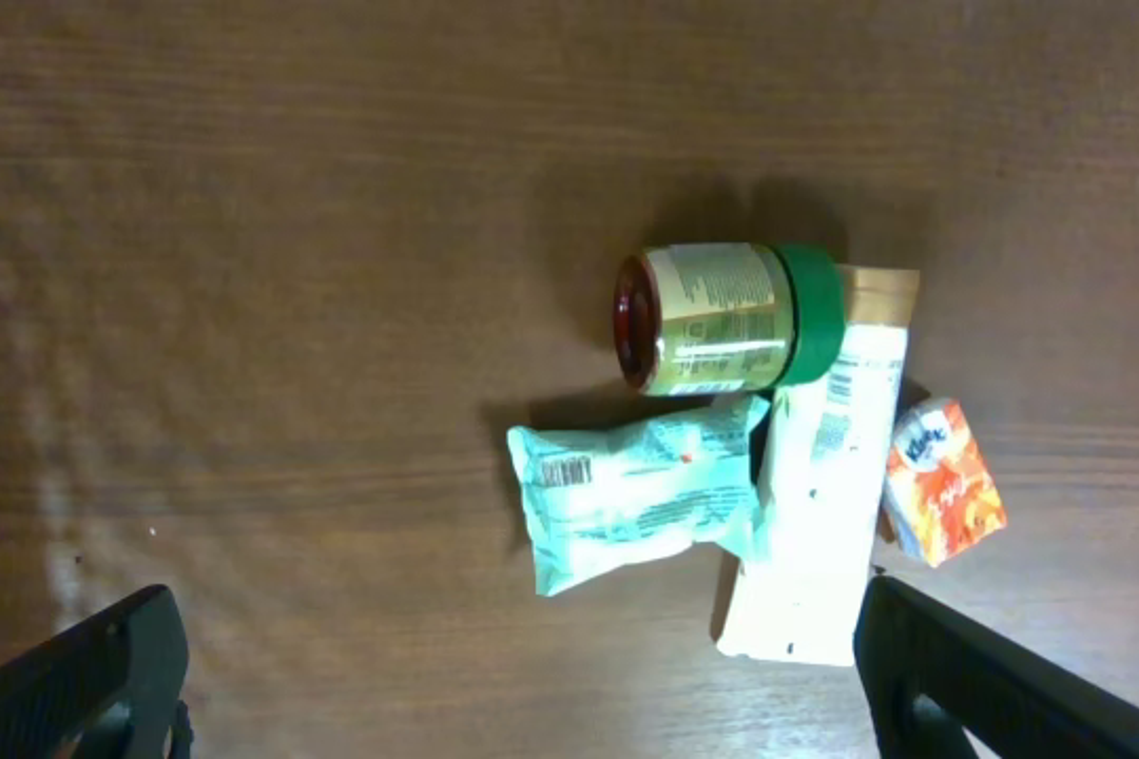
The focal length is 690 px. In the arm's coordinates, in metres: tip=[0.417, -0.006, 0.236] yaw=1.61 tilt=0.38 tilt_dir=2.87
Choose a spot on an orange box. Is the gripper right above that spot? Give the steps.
Orange box: at (941, 498)
Spot straight below the gripper: (463, 402)
Gap right in the image ≈ 0.244 m
Gap up in the image ≈ -0.048 m
Image right, in the arm's axes = (cos(yaw), sin(yaw)) = (cos(1.61), sin(1.61)) = (-0.039, 0.999)
Image up, in the arm's axes = (-sin(yaw), cos(yaw)) = (-0.999, -0.039)
Move = gap right × image right + gap up × image up = 0.244 × (-0.039, 0.999) + (-0.048) × (-0.999, -0.039) = (0.038, 0.246) m
New position = tip + move = (0.417, -0.006) + (0.038, 0.246) = (0.455, 0.240) m
Length of the move = √(0.038² + 0.246²) = 0.249 m
Lined up (within 0.02 m)? 0.249 ≥ 0.02, so no
